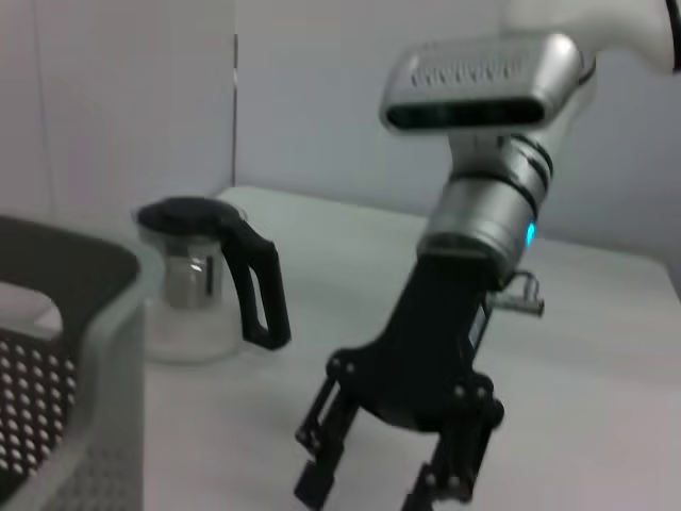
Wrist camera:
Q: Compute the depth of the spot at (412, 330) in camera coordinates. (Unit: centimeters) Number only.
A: 32.0
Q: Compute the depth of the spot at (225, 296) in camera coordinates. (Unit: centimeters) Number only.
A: 56.6
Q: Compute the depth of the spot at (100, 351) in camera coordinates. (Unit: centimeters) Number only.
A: 22.1
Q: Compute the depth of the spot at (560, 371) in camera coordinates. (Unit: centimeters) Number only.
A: 56.8
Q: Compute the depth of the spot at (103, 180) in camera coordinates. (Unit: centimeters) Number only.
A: 64.5
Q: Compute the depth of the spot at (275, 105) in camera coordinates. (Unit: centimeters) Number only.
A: 88.8
